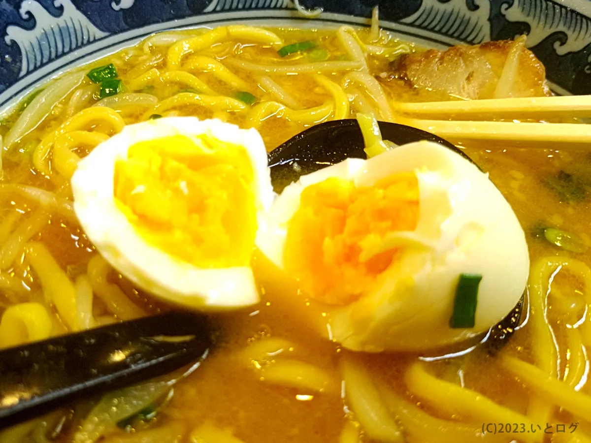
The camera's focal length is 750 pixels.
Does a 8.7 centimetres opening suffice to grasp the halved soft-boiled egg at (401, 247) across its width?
Yes
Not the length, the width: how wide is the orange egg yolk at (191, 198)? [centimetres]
2.6 centimetres
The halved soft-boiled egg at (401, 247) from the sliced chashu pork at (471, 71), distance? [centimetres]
7.8 centimetres
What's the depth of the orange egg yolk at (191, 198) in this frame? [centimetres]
12.6 centimetres
